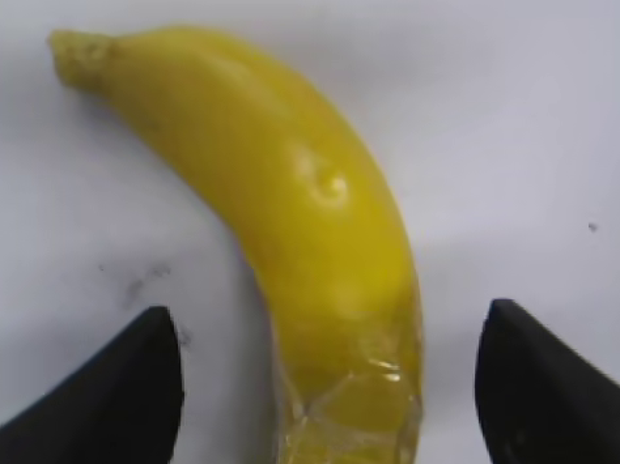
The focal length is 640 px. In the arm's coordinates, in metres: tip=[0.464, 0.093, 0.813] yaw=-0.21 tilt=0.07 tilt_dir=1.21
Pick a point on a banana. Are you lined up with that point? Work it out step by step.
Banana: pixel (313, 263)
Going straight down, the gripper lands at: (334, 359)
Offset right in the image ≈ -0.004 m
Offset up in the image ≈ 0.024 m
Image right, in the arm's axes = (cos(yaw), sin(yaw)) = (cos(-0.21), sin(-0.21)) = (0.978, -0.208)
Image up, in the arm's axes = (-sin(yaw), cos(yaw)) = (0.208, 0.978)
Move = offset right × image right + offset up × image up = -0.004 × (0.978, -0.208) + 0.024 × (0.208, 0.978) = (0.001, 0.024) m
New position = tip + move = (0.464, 0.093) + (0.001, 0.024) = (0.465, 0.117) m
Distance to move = √(0.001² + 0.024²) = 0.024 m
Lined up (within 0.02 m)? 0.024 ≥ 0.02, so no
